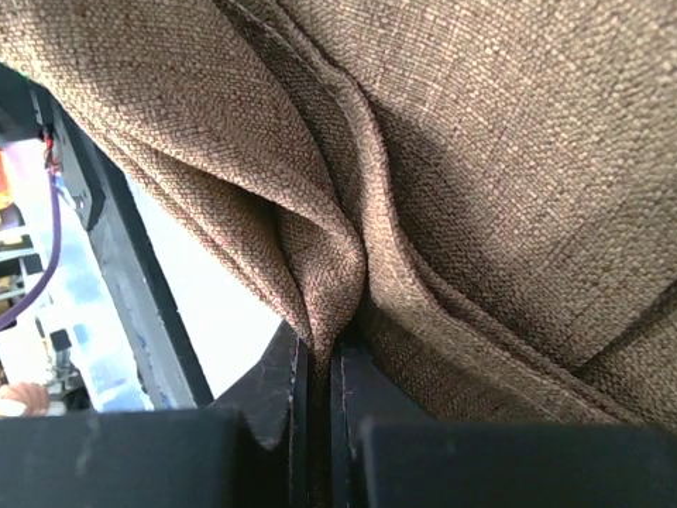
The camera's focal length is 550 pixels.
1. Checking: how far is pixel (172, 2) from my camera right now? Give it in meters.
0.103
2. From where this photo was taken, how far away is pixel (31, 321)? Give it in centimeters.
94.5
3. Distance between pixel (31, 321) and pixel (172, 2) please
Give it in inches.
39.1
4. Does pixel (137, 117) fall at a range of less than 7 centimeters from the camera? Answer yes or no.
no
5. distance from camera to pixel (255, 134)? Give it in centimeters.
11.2
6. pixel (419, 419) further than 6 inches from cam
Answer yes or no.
no
